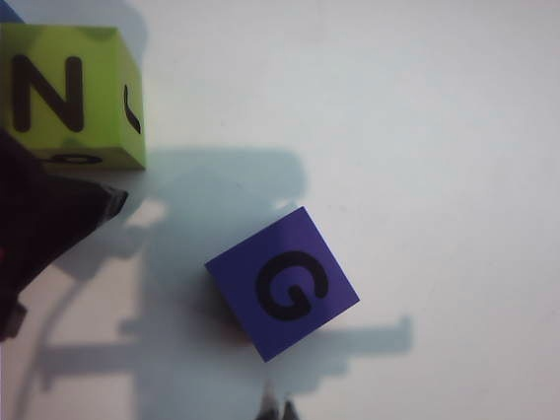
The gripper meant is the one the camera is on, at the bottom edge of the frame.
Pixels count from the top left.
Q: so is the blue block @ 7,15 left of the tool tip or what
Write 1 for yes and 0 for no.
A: 1
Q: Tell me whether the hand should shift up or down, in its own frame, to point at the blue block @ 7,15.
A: Shift up.
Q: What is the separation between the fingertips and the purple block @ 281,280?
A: Around 10.3 centimetres to the purple block @ 281,280.
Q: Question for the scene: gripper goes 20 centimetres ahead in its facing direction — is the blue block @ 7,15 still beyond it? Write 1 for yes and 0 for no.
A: 0
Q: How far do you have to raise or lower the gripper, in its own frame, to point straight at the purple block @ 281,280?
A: Shift 3.8 centimetres down.
